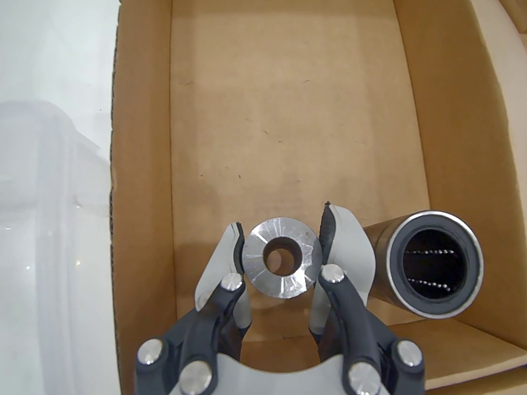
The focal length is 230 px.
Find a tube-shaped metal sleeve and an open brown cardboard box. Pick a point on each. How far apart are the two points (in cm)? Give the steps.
Tube-shaped metal sleeve: pixel (385, 245), depth ≈ 10.6 cm
Open brown cardboard box: pixel (288, 102), depth ≈ 17.8 cm
Gap across the image ≈ 11.7 cm
Depth gap = 17.8 - 10.6 = 7.2 cm
Distance = sqrt(gap across the image^2 + depth gap^2) = sqrt(11.7^2 + 7.2^2) = 13.7 cm
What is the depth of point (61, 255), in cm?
15.7
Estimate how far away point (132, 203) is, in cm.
11.4
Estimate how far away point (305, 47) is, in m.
0.184
